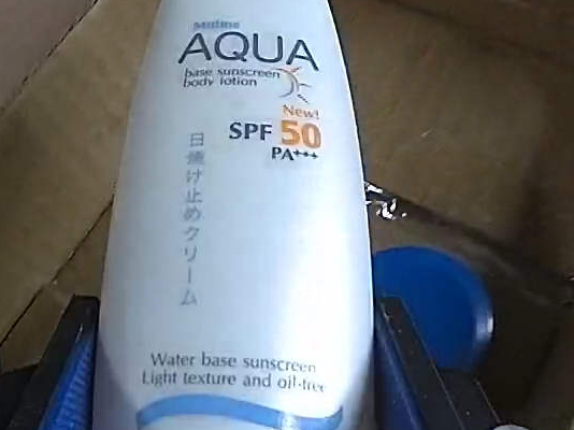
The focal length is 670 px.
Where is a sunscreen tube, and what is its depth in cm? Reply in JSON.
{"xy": [232, 391], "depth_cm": 9.1}
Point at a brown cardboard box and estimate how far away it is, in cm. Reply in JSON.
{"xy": [519, 52], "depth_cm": 22.8}
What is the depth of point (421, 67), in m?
0.234
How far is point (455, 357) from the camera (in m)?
0.167
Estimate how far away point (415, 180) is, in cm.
21.1
